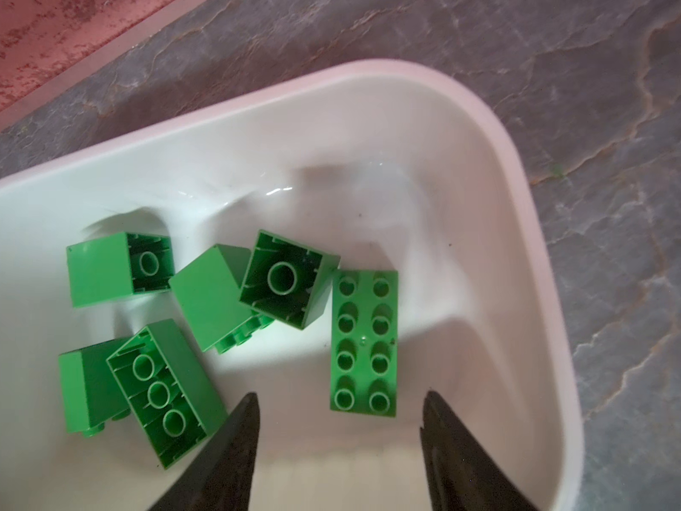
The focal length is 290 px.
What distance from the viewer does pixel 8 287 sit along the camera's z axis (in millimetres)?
142

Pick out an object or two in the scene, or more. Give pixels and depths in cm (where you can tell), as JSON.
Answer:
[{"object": "long brick", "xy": [363, 343], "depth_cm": 13.7}, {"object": "white bin", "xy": [499, 265]}]

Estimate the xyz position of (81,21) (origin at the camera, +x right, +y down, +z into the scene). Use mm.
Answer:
(-184, -155, 195)

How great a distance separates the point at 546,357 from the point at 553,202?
0.09 meters

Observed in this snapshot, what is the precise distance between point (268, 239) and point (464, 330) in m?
0.10

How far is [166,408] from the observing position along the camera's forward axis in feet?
0.51

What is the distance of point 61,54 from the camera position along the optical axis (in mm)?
210

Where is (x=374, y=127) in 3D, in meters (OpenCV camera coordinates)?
(0.014, -0.052, 0.122)

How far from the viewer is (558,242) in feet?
0.48

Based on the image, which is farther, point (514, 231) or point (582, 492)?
point (582, 492)

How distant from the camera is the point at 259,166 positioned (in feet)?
0.46

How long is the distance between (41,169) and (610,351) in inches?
10.54

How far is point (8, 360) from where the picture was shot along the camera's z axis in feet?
0.46

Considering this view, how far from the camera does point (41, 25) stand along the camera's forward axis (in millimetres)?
188

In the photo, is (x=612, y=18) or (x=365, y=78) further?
(x=612, y=18)

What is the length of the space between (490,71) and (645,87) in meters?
0.07

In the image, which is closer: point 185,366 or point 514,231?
point 514,231

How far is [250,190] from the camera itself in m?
0.16
